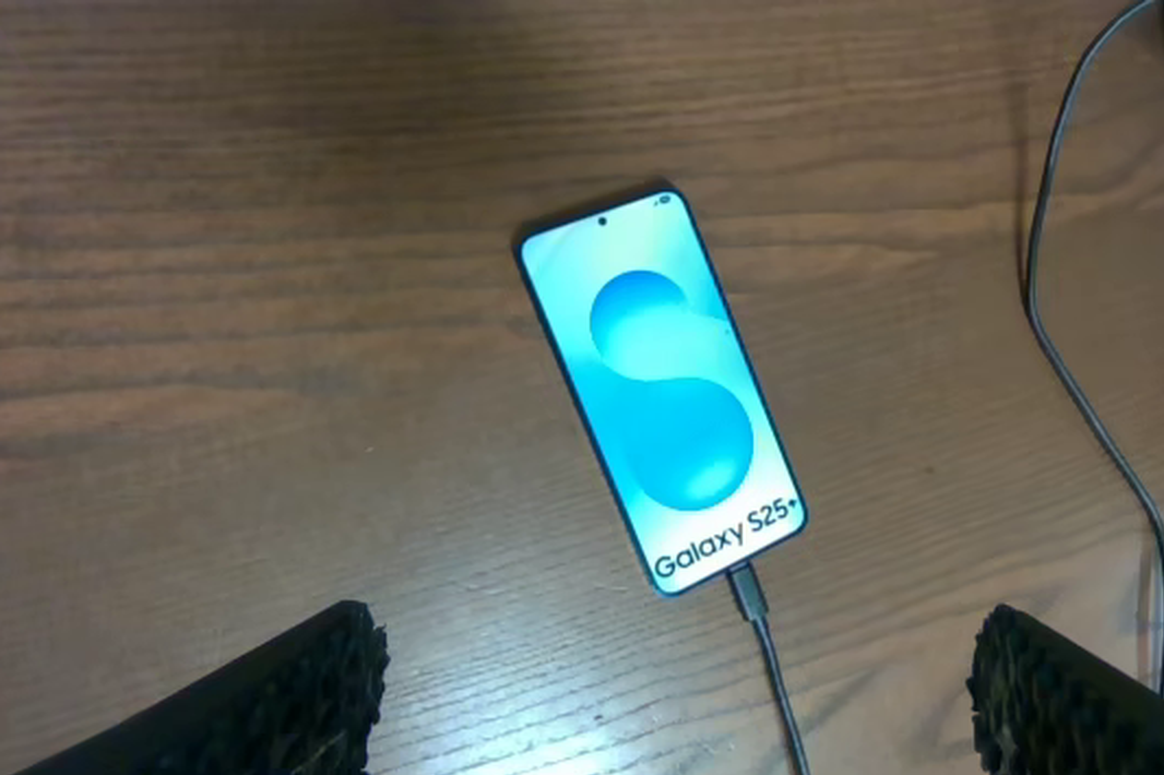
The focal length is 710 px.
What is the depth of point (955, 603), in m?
0.34
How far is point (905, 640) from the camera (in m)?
0.33
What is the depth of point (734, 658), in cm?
30.4
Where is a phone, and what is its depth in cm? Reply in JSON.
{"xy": [614, 260], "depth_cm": 28.7}
